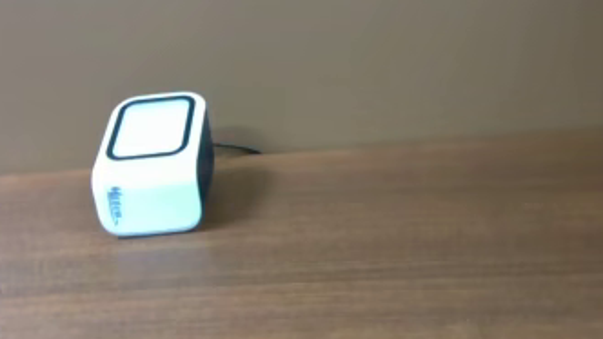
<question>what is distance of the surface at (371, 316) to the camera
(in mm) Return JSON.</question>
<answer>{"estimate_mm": 381}</answer>
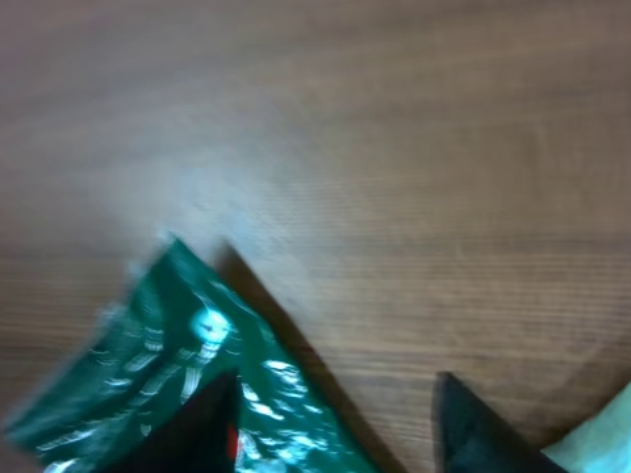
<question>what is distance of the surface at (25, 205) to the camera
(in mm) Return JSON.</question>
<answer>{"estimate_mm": 268}</answer>
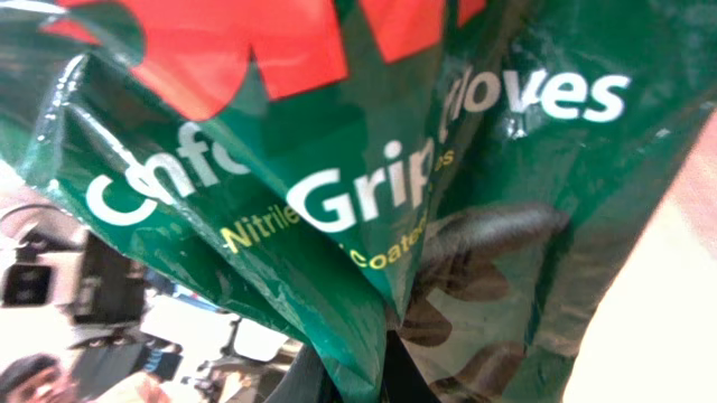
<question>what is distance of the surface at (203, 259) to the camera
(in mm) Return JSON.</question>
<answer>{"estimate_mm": 77}</answer>
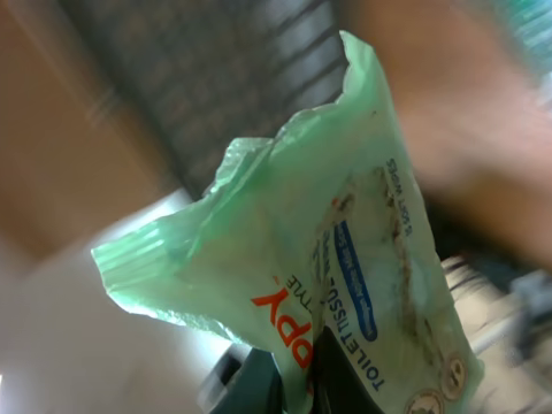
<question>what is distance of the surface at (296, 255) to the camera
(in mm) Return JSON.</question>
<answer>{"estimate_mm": 80}</answer>
